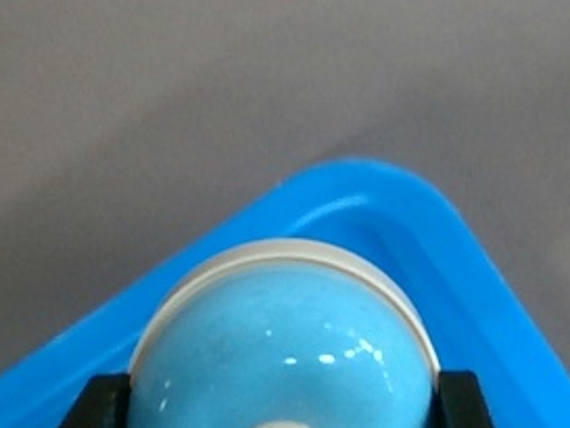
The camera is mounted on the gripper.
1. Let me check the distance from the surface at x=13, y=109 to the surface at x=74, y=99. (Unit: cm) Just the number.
2.0
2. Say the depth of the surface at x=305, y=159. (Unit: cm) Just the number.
26.8
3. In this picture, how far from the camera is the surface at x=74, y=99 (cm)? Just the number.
26.7
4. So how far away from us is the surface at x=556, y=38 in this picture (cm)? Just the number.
25.6
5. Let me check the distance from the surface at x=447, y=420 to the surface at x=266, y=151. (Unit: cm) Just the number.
14.3
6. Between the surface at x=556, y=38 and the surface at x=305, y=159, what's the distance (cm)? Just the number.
9.2
